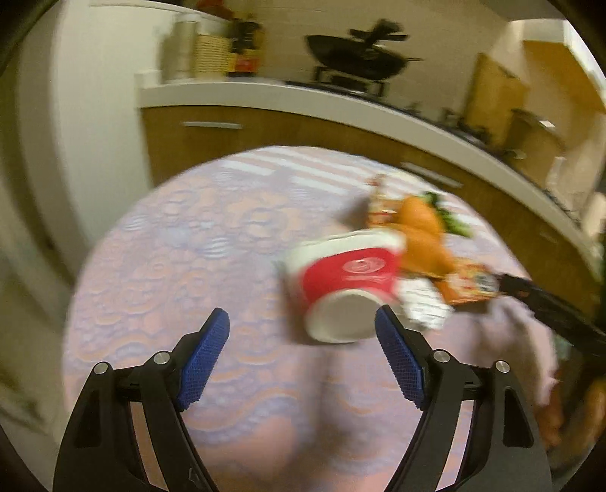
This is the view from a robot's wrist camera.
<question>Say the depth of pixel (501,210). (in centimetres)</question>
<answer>I'd estimate 42.6 cm.</answer>
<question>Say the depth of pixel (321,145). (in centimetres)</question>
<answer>I'd estimate 43.4 cm.</answer>
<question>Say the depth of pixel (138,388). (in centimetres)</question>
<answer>I'd estimate 5.6 cm.</answer>
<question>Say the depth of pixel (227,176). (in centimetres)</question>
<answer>I'd estimate 27.5 cm.</answer>
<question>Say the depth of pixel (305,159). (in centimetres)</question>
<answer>I'd estimate 34.2 cm.</answer>
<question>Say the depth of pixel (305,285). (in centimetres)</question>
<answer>I'd estimate 14.2 cm.</answer>
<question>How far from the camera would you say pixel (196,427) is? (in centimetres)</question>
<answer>Roughly 9.7 cm.</answer>
